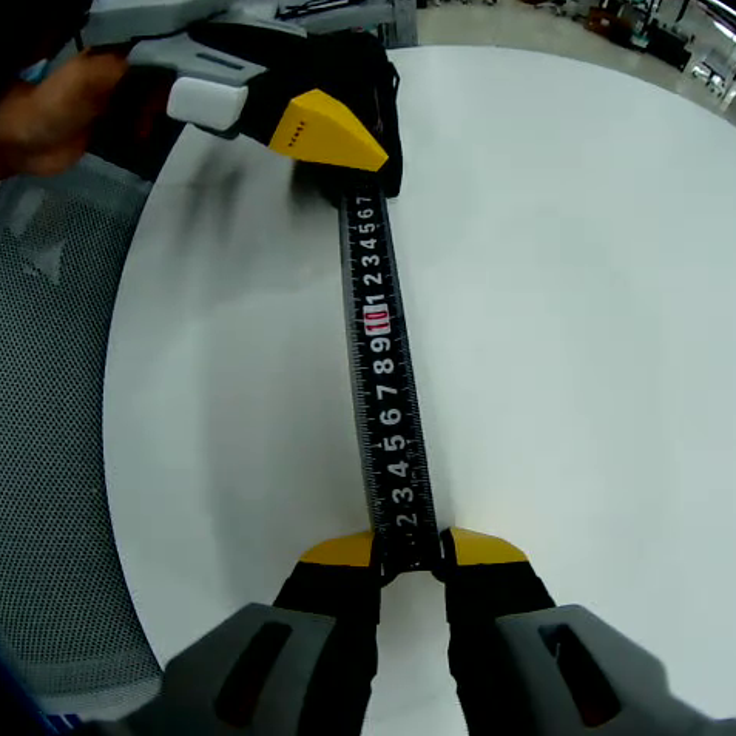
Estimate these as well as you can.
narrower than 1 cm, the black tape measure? No.
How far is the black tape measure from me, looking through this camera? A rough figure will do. Around 12 cm.
